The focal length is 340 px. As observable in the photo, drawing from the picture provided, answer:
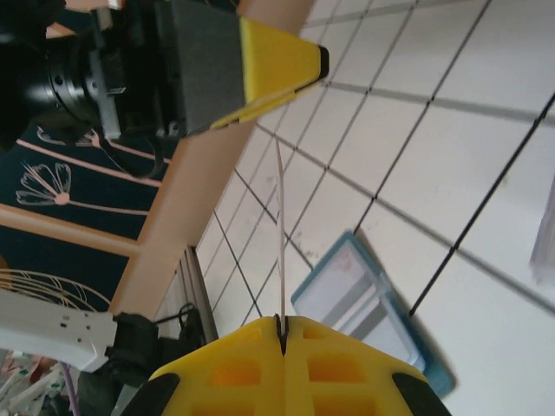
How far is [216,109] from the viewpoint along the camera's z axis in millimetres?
162

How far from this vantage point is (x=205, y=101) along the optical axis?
0.531 feet

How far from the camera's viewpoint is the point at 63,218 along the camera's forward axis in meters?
0.69

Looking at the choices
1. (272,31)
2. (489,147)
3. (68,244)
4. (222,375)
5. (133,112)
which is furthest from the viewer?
(68,244)

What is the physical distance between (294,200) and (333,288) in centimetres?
15.3

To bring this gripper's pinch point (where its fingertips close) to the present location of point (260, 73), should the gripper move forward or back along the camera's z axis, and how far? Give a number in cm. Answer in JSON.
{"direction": "forward", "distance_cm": 6.0}

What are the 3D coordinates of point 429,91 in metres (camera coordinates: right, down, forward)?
(0.140, -0.110, 0.312)

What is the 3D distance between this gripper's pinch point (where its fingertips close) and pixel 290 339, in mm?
18

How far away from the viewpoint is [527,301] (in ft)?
0.64

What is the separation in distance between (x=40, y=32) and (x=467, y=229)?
0.30 metres

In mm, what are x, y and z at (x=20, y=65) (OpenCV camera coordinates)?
(-153, -87, 202)

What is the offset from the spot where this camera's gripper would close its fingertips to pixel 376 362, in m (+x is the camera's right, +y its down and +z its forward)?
(0.017, -0.005, -0.027)

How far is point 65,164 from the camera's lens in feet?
2.13

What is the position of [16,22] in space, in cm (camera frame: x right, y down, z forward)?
(-13.9, -10.1, 18.2)

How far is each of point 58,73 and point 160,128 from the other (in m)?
0.08

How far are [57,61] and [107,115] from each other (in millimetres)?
68

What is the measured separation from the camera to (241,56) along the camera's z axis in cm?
15.0

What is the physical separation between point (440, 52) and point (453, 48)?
0.01m

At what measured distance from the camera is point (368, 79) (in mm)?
401

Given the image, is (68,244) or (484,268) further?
(68,244)

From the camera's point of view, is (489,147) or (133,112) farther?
(489,147)

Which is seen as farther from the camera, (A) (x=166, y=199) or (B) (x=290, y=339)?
(A) (x=166, y=199)

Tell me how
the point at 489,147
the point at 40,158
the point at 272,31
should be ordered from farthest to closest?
the point at 40,158 > the point at 489,147 > the point at 272,31

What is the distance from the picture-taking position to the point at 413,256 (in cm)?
27.1

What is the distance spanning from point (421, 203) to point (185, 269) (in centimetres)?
59.2

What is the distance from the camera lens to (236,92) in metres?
0.16

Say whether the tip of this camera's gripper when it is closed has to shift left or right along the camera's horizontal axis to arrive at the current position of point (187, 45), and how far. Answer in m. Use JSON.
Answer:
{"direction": "left", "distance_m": 0.043}
